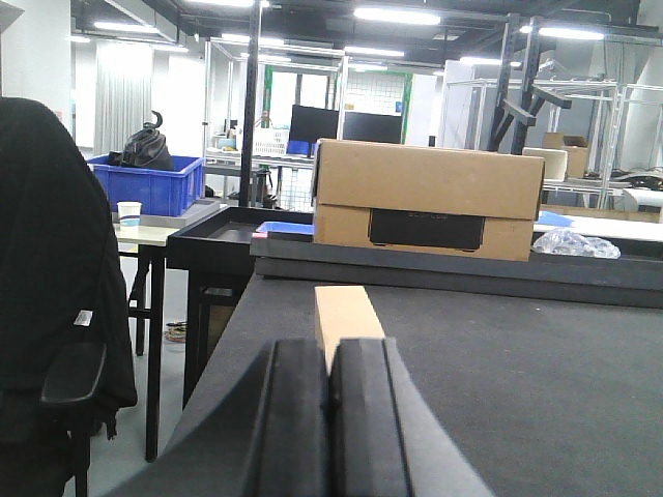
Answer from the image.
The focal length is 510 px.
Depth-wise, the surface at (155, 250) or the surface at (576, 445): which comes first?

The surface at (576, 445).

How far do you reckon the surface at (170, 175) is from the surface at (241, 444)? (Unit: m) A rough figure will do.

Approximately 1.73m.

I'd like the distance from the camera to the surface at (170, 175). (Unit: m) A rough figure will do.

Approximately 1.72m.

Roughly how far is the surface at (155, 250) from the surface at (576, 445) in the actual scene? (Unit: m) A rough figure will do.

Approximately 1.31m.

